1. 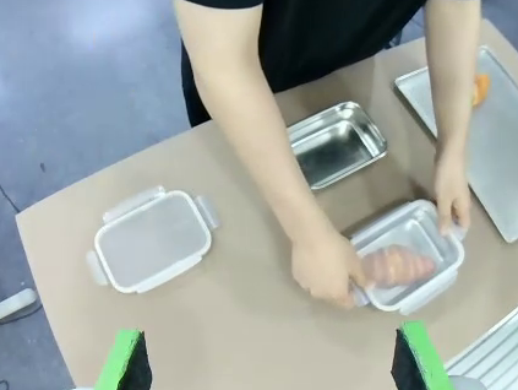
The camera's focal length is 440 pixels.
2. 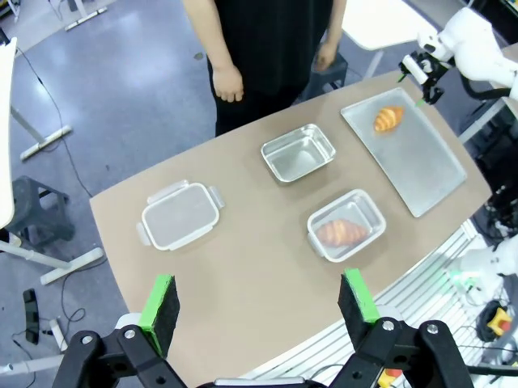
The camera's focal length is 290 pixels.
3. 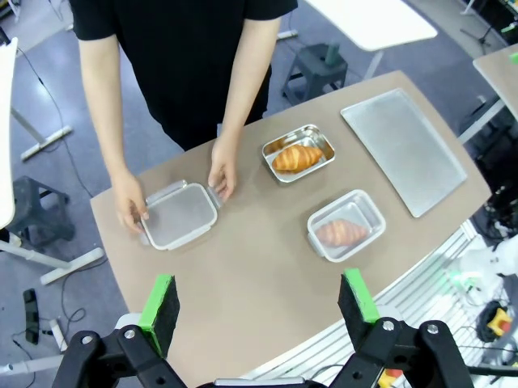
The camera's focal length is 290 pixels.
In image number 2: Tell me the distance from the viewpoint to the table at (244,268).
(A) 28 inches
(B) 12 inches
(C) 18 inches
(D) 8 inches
A
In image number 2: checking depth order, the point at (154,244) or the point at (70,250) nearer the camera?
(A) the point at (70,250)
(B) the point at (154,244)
B
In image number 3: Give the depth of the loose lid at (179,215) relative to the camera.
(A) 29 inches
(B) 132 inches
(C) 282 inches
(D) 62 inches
A
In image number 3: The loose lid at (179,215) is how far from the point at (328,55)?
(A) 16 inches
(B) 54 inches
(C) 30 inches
B
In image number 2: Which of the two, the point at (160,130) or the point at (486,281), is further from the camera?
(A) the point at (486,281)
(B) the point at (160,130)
B
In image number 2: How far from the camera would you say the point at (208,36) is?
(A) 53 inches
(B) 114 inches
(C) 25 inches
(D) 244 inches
C
